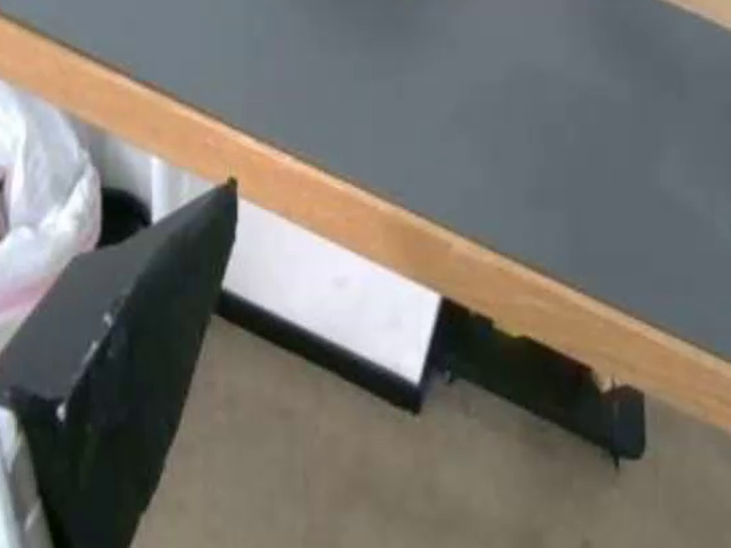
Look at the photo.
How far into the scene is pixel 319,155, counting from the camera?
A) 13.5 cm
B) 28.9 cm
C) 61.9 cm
B) 28.9 cm
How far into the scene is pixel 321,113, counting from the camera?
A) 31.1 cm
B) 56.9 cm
A) 31.1 cm
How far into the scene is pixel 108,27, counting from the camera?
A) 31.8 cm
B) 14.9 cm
A) 31.8 cm
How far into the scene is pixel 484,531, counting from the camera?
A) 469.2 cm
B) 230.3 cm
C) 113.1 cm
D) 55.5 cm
C) 113.1 cm
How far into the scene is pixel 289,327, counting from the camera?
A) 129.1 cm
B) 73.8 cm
A) 129.1 cm
